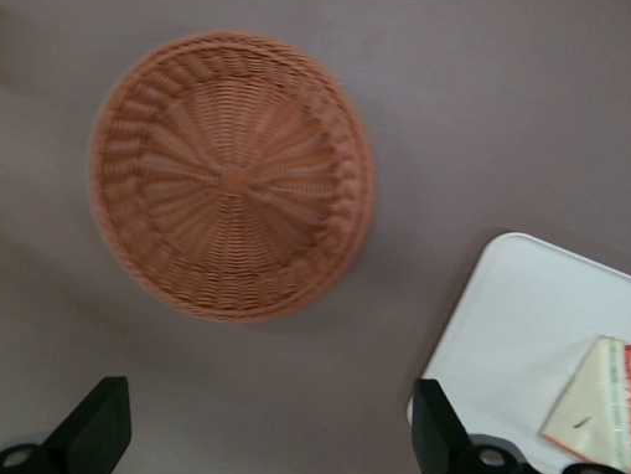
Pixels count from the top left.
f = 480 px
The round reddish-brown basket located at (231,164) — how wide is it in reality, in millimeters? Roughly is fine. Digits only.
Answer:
292
